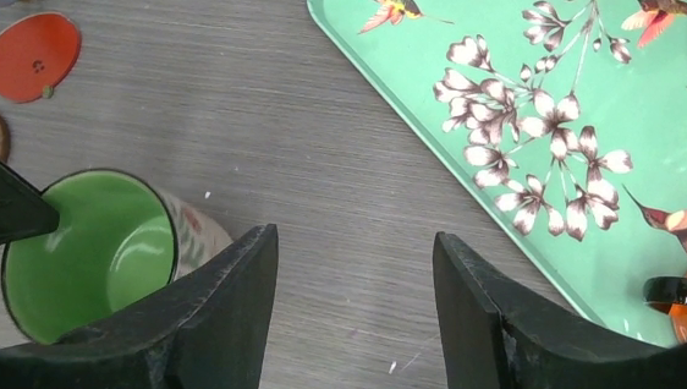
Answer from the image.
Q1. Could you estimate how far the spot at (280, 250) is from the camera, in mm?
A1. 390 mm

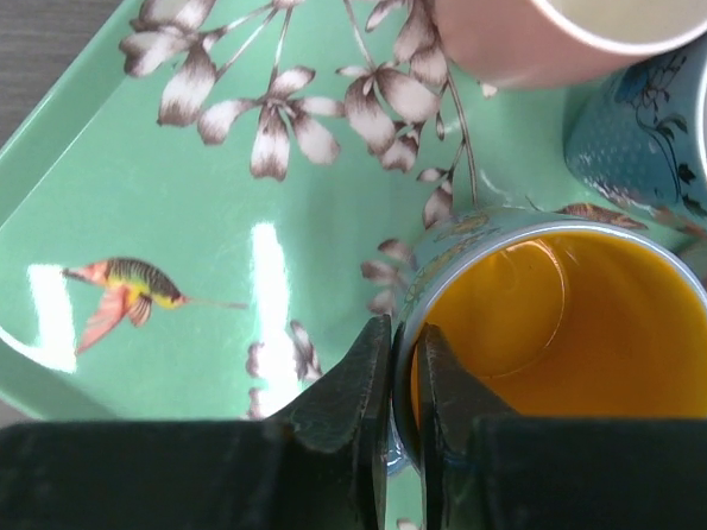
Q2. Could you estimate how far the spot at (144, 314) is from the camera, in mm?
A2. 239 mm

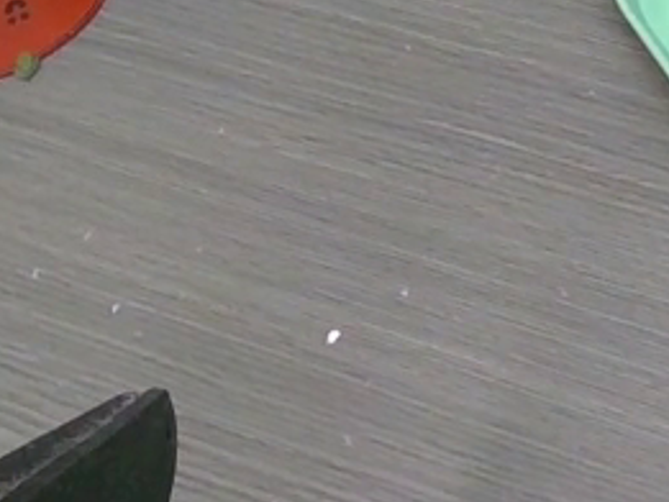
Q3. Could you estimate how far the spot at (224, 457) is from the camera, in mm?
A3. 380 mm

